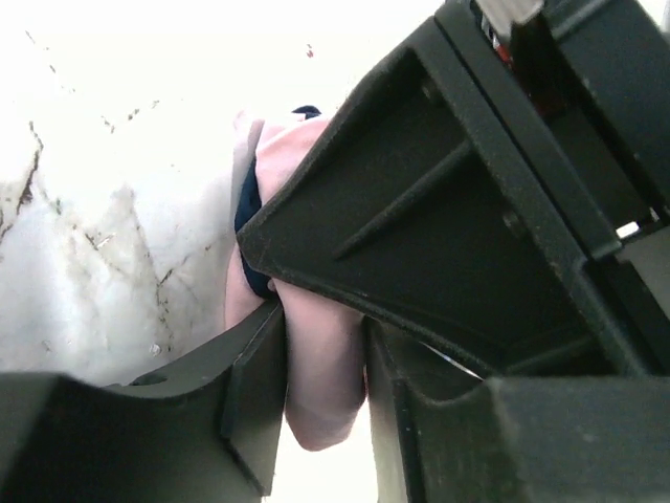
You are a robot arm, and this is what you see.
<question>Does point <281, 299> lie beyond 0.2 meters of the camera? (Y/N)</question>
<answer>N.</answer>
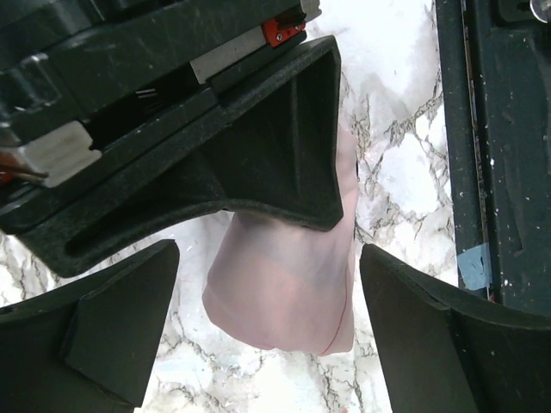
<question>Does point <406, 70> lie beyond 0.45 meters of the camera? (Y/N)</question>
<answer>N.</answer>
